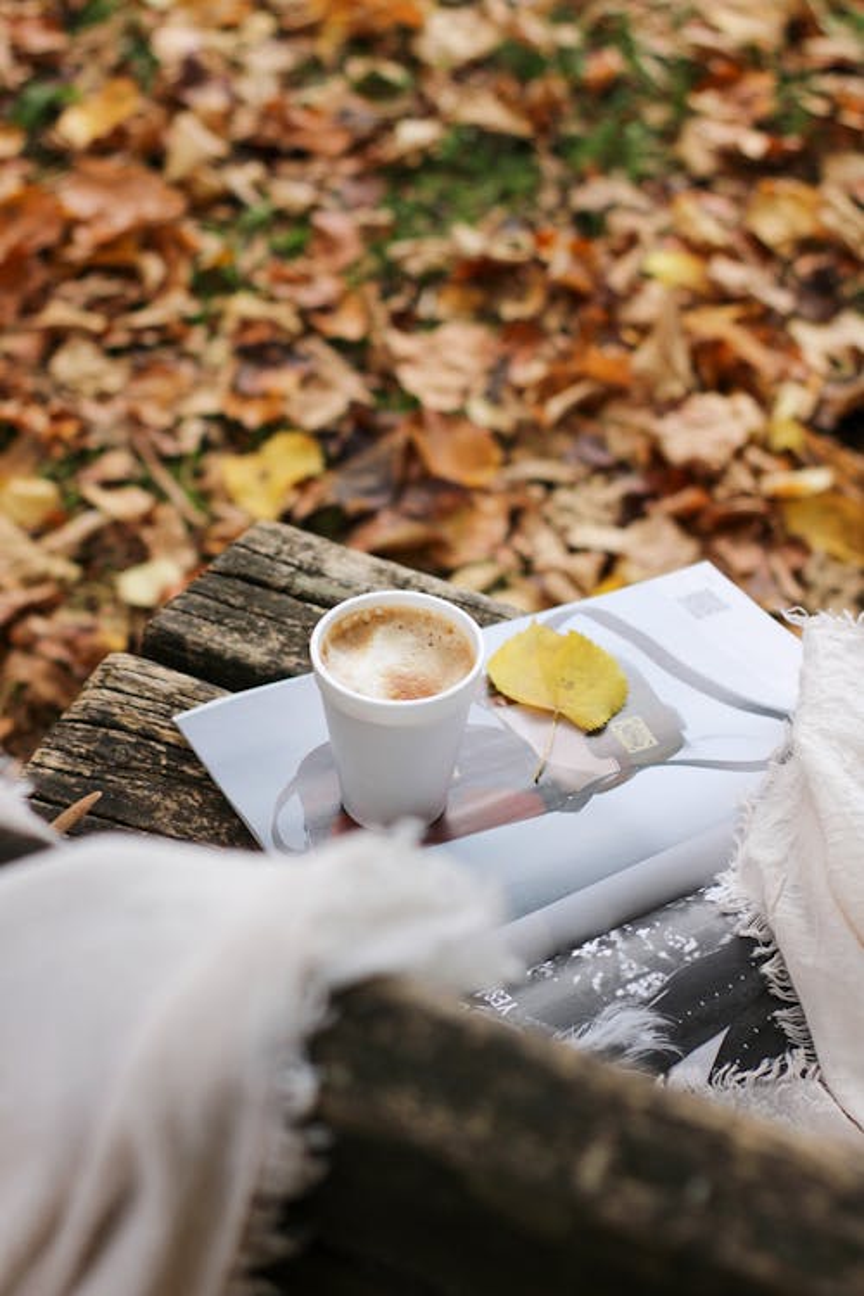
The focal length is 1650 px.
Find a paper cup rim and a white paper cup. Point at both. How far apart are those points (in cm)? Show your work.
Paper cup rim: pixel (394, 602), depth ≈ 75.2 cm
White paper cup: pixel (396, 731), depth ≈ 69.7 cm
Gap across the image ≈ 5.6 cm
Depth gap = 75.2 - 69.7 = 5.5 cm
Distance = √(gap across the image² + depth gap²) = √(5.6² + 5.5²) = 7.8 cm
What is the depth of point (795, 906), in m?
0.708
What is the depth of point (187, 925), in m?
0.476
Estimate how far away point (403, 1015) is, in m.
0.459
